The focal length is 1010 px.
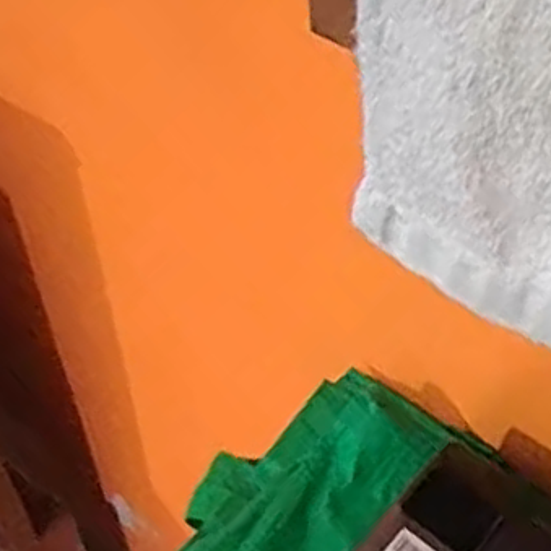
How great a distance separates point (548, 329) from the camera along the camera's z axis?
24.9 cm

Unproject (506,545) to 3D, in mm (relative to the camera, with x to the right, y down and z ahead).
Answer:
(126, 148, 544)

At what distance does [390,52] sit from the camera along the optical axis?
0.226 meters

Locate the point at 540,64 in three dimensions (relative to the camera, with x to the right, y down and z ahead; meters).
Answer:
(0.056, -0.044, 0.208)

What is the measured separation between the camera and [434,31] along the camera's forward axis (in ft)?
0.699

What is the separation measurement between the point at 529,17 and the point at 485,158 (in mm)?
35

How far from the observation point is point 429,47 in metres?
0.216

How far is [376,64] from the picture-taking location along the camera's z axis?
0.757ft

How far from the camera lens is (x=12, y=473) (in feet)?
3.658

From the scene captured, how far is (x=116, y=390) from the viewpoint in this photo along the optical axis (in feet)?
3.744

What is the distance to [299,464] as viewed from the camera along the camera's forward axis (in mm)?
613

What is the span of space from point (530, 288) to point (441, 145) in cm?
4.5

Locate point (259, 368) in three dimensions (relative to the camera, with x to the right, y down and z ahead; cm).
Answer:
(-2.2, 13.1, 143.9)

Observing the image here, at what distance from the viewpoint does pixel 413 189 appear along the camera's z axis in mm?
248
